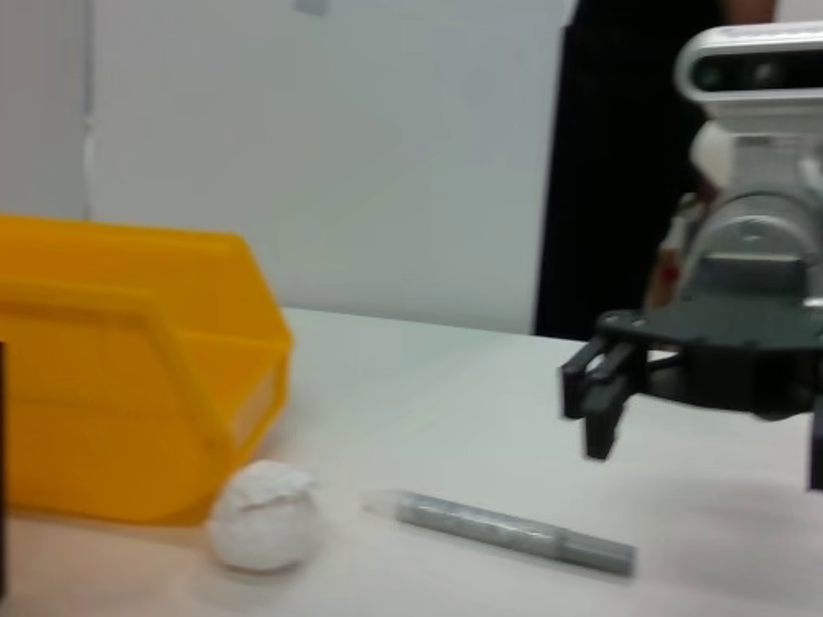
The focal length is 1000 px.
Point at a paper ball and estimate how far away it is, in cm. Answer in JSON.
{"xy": [259, 514], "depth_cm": 43.6}
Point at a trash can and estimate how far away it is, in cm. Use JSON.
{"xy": [66, 352], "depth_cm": 46.5}
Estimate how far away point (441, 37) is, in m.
0.818
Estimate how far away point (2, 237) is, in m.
0.599
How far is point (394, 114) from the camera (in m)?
0.838
